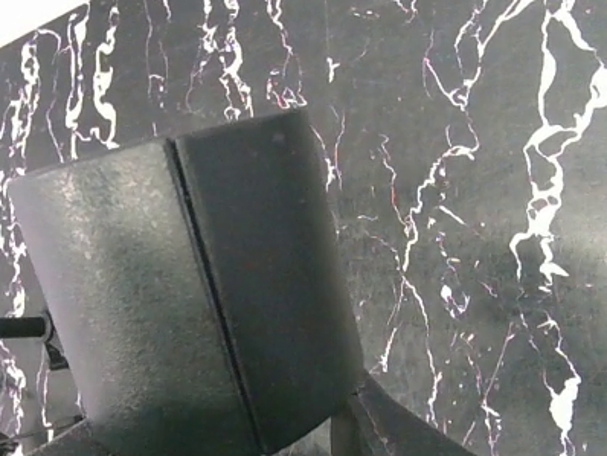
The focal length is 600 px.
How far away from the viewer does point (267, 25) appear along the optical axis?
436 mm

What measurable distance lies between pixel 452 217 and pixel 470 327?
6.3cm

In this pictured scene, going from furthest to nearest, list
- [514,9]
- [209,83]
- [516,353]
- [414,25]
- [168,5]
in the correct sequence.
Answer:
[168,5]
[209,83]
[414,25]
[514,9]
[516,353]

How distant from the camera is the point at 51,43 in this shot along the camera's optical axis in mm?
566

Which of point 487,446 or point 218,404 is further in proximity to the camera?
point 487,446

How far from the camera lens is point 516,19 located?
0.35m

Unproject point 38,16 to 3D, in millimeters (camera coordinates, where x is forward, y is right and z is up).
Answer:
(567, -249, 199)

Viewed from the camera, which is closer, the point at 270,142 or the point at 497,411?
the point at 270,142

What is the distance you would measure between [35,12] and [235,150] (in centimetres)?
55.7

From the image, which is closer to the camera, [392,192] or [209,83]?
[392,192]

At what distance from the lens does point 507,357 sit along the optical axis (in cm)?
32.6

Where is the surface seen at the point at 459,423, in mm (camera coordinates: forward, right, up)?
(334, 88, -111)

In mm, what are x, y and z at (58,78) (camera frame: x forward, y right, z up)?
(555, -227, 138)

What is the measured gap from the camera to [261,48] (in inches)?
17.16

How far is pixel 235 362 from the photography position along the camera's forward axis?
3.66 inches

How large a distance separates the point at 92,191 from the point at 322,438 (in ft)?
1.05

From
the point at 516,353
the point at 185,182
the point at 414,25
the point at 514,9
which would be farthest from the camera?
the point at 414,25

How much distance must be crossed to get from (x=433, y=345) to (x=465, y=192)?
89 millimetres

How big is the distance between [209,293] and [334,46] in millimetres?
341

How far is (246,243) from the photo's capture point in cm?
9.5

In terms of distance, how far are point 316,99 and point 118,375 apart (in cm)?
33.5

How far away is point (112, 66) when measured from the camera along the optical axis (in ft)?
1.70

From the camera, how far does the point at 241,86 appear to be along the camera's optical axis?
44.1 centimetres
